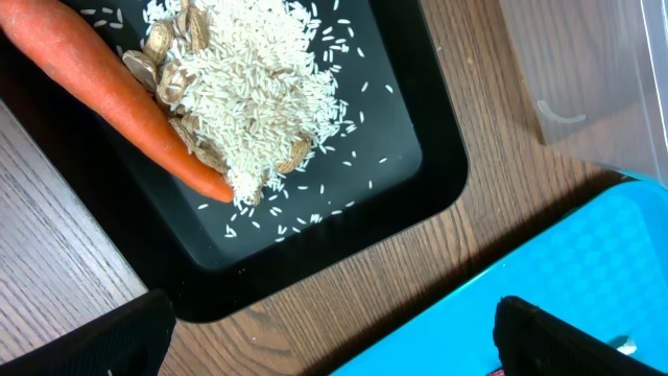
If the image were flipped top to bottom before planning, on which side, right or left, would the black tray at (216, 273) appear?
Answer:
left
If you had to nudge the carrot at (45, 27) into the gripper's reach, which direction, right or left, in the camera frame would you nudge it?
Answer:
right
